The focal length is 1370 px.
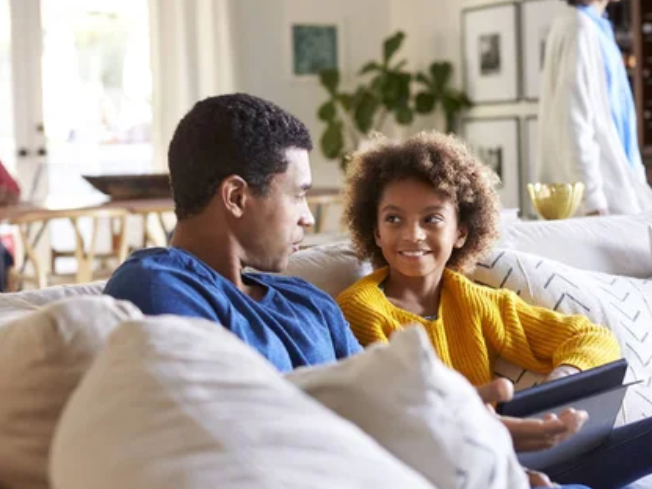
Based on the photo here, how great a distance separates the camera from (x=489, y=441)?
3.87 ft

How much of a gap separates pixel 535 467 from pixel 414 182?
713mm

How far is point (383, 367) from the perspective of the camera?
46.2 inches

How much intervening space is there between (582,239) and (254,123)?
1226mm

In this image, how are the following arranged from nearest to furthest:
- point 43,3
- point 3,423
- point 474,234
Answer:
point 3,423, point 474,234, point 43,3

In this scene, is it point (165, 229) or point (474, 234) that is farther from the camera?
point (165, 229)

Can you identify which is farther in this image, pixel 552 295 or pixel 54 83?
pixel 54 83

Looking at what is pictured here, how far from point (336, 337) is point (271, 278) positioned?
0.14 m

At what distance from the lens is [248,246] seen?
2049 mm

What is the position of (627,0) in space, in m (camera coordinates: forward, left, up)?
(7.01, -1.55, 1.25)

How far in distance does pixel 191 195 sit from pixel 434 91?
7.07m

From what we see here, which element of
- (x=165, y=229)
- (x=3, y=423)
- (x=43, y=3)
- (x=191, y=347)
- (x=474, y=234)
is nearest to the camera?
(x=191, y=347)

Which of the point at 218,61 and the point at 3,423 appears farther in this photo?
the point at 218,61

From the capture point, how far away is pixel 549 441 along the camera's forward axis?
1701 millimetres

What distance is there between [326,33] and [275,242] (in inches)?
293

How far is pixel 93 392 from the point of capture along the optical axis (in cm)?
104

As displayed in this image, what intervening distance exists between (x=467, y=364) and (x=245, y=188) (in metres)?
0.67

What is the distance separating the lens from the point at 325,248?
2.70 metres

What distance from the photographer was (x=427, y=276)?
2584 millimetres

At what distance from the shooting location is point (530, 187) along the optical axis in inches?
141

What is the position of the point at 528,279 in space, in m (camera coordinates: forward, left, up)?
(2.69, -0.40, -0.07)

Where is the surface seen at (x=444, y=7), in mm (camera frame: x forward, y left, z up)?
(9092, -786, 1577)

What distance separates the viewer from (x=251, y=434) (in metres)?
0.93
